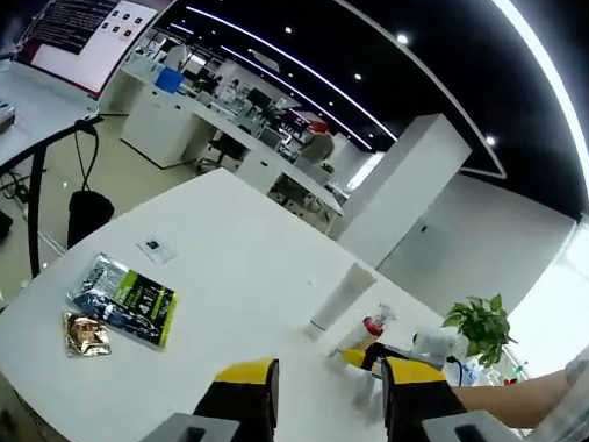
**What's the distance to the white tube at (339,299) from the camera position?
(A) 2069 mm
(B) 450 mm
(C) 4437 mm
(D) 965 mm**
B

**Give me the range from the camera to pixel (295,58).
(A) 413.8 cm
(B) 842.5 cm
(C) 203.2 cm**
A

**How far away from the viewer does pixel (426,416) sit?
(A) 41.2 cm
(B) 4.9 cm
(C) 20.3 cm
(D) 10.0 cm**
B

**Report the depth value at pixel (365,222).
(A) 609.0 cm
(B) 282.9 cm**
B

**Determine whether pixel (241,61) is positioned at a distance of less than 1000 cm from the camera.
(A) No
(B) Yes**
B

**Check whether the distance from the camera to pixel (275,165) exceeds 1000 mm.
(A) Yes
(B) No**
A

